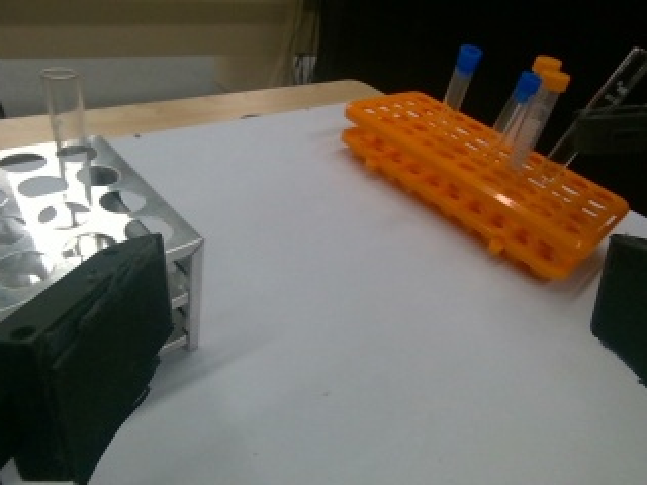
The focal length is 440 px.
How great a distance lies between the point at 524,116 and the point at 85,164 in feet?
1.023

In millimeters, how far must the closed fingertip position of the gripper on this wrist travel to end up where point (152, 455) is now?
144

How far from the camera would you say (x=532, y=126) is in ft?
1.135

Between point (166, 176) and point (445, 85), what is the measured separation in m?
1.129

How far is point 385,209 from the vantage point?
1.228 feet

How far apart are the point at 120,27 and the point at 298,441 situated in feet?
5.144

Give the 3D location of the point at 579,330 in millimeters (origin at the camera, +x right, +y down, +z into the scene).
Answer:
(181, 62, 304)

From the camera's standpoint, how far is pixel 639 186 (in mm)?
929

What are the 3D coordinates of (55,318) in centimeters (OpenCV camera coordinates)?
(-3.7, 1.1, 6.1)

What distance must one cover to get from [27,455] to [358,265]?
259 millimetres

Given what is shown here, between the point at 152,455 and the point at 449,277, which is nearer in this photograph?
the point at 152,455

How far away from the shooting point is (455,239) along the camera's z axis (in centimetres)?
36.1

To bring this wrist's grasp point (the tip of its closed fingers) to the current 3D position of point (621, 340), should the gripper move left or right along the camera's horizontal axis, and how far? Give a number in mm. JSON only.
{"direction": "right", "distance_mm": 46}

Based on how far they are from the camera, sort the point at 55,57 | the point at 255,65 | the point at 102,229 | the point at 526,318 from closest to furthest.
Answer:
the point at 102,229 < the point at 526,318 < the point at 55,57 < the point at 255,65

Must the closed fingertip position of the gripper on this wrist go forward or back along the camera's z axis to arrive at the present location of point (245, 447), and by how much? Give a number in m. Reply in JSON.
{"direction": "forward", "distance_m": 0.086}

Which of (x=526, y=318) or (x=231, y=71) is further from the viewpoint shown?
(x=231, y=71)

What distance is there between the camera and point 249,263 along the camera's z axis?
0.290 m

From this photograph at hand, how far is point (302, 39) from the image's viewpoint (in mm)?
1801

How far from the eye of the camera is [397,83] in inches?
55.50

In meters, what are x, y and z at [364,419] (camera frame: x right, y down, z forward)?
(0.021, 0.089, 0.219)

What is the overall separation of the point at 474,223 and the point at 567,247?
0.072m

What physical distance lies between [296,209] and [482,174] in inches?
6.03

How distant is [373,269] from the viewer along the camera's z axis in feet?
1.019

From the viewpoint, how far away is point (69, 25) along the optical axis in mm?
1318

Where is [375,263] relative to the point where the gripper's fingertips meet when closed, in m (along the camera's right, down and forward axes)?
(0.025, 0.013, 0.205)

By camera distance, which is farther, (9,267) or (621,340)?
(9,267)

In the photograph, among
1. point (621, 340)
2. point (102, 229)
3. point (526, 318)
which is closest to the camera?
point (621, 340)
